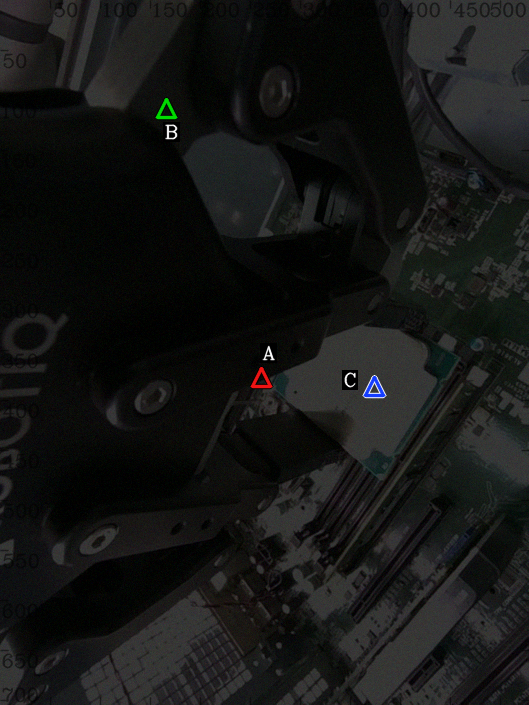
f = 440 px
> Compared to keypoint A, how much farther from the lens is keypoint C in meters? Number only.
0.063
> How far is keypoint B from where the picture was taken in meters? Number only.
0.066
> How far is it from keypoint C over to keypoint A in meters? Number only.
0.074
